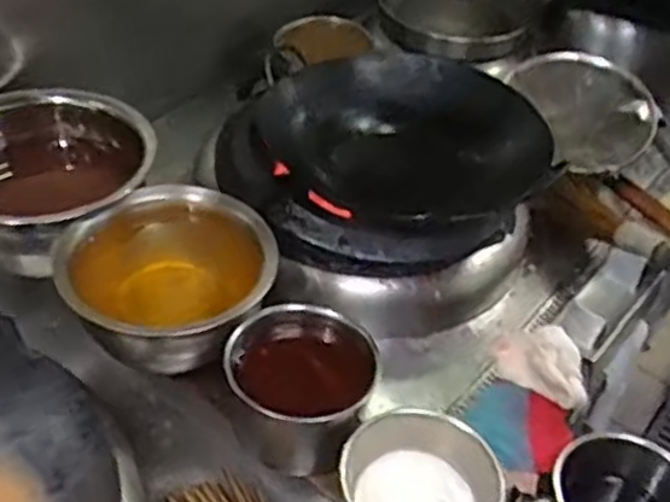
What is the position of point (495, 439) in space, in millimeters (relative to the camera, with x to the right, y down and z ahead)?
(198, 233, 1015)

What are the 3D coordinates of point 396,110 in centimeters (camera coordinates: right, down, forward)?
(9.4, -21.5, 124.4)

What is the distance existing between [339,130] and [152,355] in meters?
0.463

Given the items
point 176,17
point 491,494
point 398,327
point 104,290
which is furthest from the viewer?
point 176,17

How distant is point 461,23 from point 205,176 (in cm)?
87.0

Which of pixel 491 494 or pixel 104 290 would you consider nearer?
pixel 491 494

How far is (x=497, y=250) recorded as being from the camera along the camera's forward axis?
47.72 inches

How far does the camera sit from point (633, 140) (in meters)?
1.467

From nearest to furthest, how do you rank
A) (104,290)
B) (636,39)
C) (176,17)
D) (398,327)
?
(104,290) < (398,327) < (176,17) < (636,39)

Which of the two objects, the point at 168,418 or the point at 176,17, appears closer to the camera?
the point at 168,418

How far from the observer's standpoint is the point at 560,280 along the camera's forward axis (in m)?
1.416

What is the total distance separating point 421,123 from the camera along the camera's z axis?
3.976 ft

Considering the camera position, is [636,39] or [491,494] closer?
[491,494]

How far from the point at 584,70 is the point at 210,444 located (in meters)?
0.973

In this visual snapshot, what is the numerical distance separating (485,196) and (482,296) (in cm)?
16.0

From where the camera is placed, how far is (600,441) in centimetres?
93.0

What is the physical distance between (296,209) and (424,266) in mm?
204

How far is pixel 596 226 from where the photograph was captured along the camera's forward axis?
4.130 feet

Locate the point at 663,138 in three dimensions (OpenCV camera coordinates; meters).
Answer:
(0.602, -0.207, 1.508)

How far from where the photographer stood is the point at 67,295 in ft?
3.102

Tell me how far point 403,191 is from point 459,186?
0.279 feet

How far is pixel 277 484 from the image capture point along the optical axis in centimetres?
97.6

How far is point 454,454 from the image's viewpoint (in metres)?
0.909
